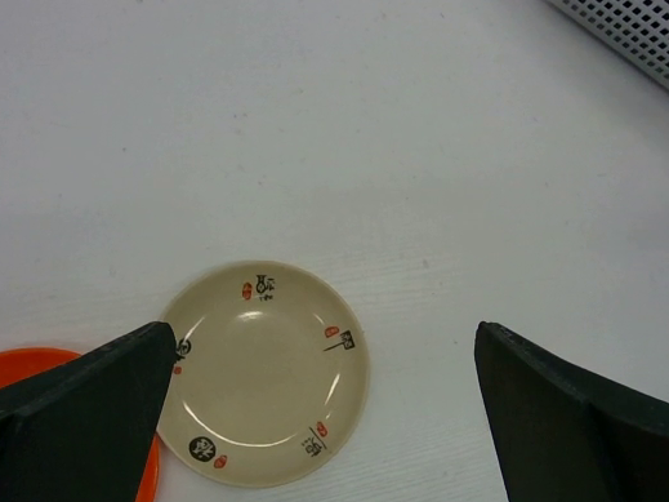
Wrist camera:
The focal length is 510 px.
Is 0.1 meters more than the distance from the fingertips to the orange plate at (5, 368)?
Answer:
No
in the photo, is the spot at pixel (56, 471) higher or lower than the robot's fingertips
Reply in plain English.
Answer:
The spot at pixel (56, 471) is lower in the photo.
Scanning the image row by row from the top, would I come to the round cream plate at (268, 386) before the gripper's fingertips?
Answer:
No.
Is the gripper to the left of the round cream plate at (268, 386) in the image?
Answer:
No
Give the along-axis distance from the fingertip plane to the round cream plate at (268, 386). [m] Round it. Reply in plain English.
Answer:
For the fingertips to be even with the round cream plate at (268, 386), the arm must advance 0.08 meters.
